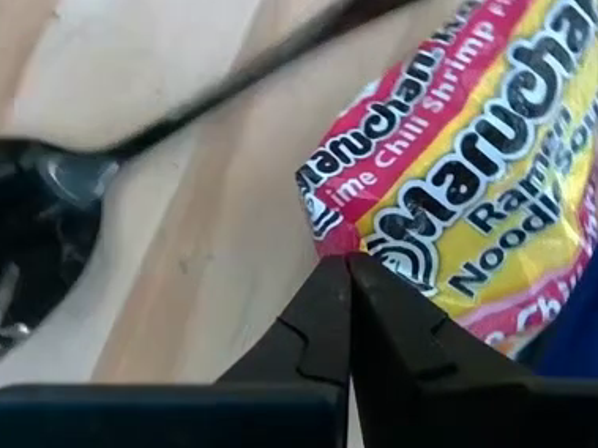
The side offset from the fingertips to the ramen noodle packet works out to 0.029 m to the right.
Judging by the wrist camera, the tool tip reaches alignment with the ramen noodle packet by moving up.
Ignoring sideways offset, the ramen noodle packet is ahead of the fingertips along the gripper's pointing direction by 0.018 m.
